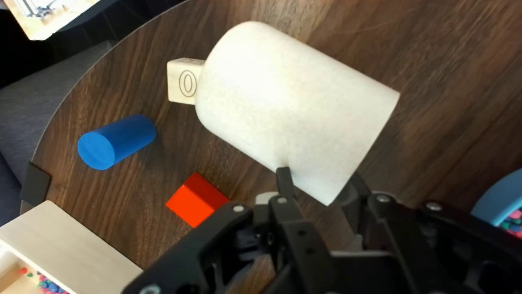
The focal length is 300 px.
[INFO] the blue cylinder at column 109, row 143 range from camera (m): 0.214
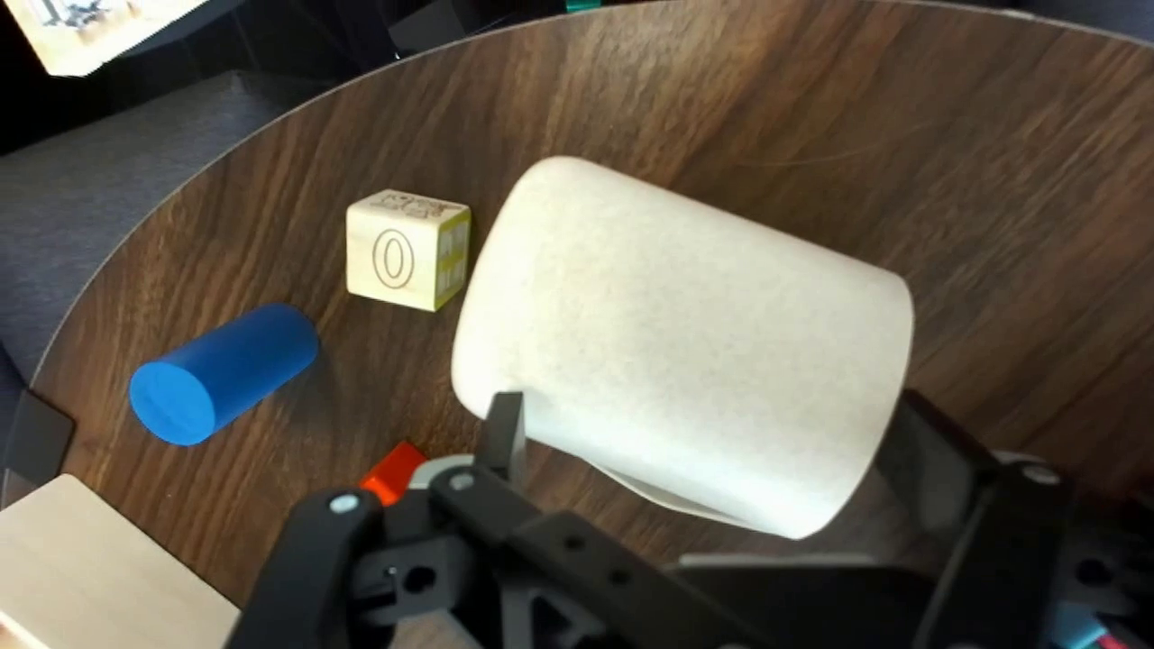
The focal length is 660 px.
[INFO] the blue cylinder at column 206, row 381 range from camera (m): 0.206
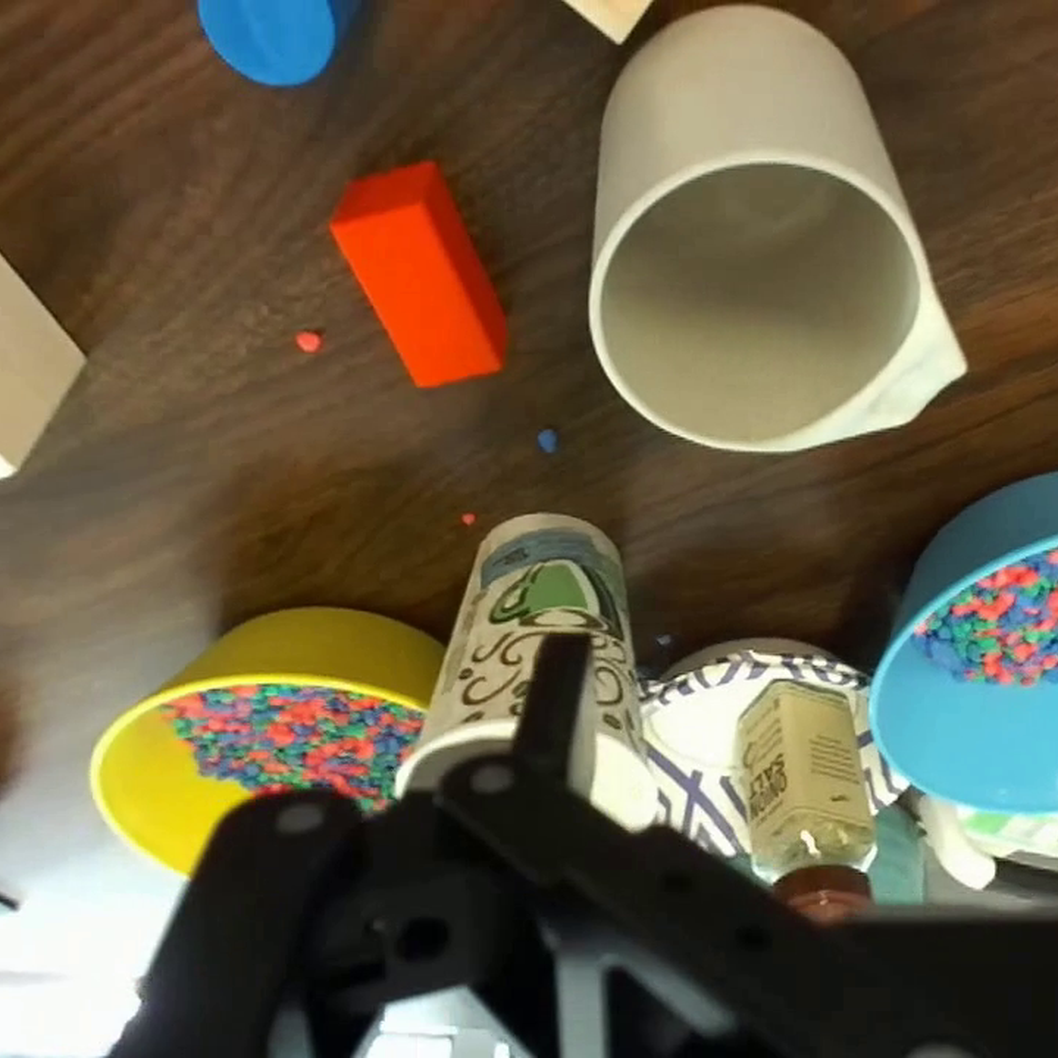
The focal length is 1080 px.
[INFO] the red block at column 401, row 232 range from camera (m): 0.314
